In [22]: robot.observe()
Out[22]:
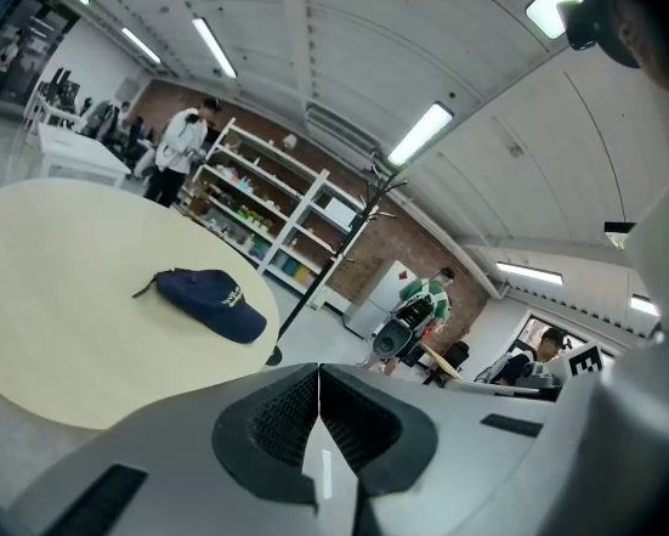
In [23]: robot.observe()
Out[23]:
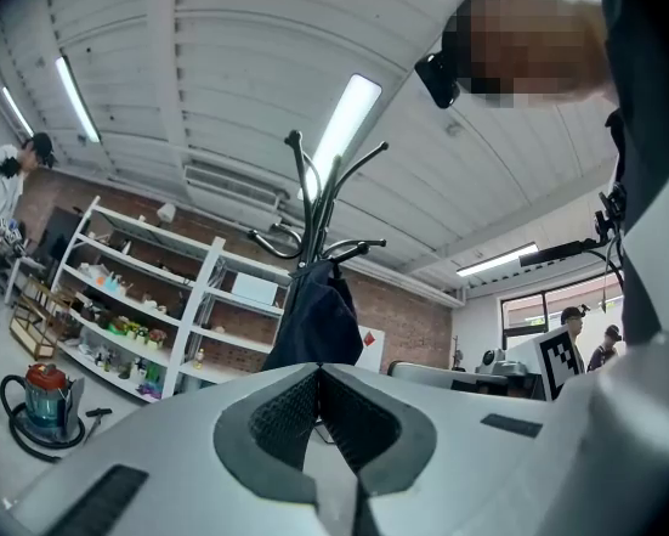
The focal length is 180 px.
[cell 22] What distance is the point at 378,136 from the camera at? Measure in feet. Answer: roughly 8.1 ft
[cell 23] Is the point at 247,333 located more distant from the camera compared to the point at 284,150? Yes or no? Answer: yes
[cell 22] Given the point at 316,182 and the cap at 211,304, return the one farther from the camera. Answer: the point at 316,182
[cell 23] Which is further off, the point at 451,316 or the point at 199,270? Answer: the point at 451,316
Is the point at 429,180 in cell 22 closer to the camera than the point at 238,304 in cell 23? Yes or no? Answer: no
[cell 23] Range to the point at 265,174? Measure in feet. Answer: roughly 5.8 ft
